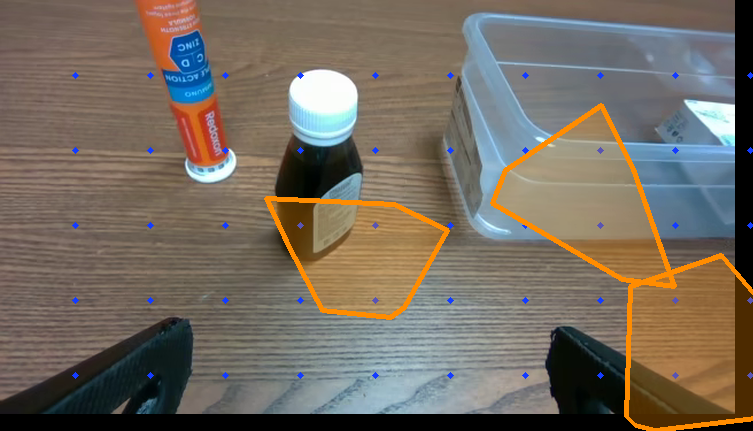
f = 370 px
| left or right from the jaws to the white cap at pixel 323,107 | Left. |
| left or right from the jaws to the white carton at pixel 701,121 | Right. |
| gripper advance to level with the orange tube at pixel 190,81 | 13.9 cm. |
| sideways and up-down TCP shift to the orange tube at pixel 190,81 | Left 9.7 cm / up 4.6 cm. |
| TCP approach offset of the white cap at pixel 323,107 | 8.4 cm. |
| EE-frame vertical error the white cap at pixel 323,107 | Up 4.2 cm. |
